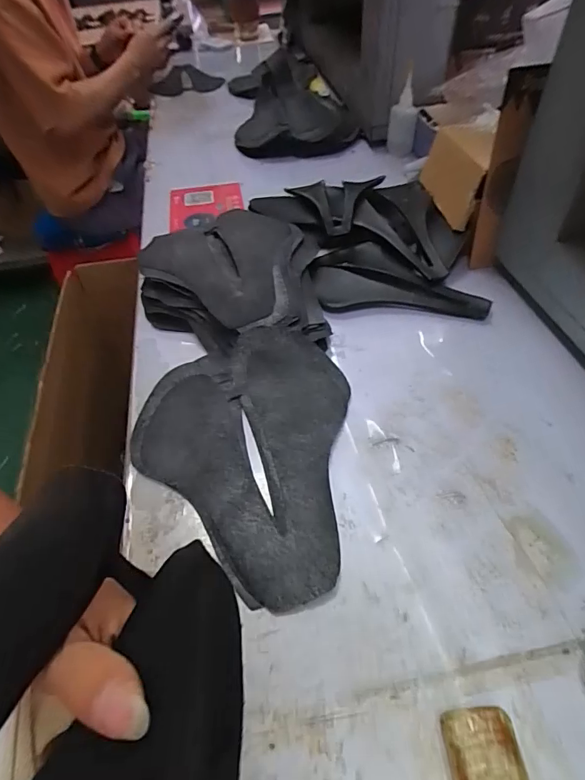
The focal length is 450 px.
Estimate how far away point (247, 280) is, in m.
0.537
